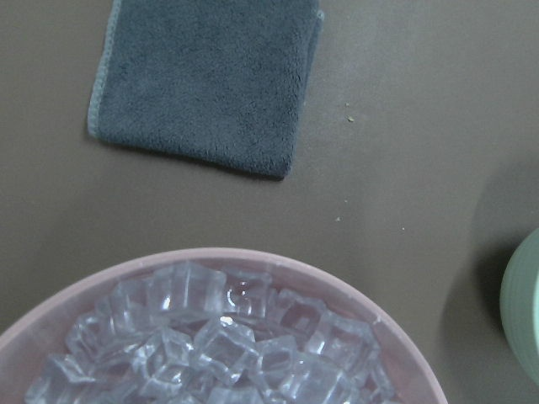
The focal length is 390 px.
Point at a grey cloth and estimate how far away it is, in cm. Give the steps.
Position in the image: (200, 79)
Endpoints: (104, 47), (304, 90)
Span in pixels = sqrt((304 - 104)**2 + (90 - 47)**2) = 205 px
True span ~ 12.3 cm
Distance = focal length * true span / span in pixels = 390 * 12.3 / 205 = 23.4 cm
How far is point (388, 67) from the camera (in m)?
0.271
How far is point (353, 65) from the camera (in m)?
0.267
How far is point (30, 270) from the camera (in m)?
0.222
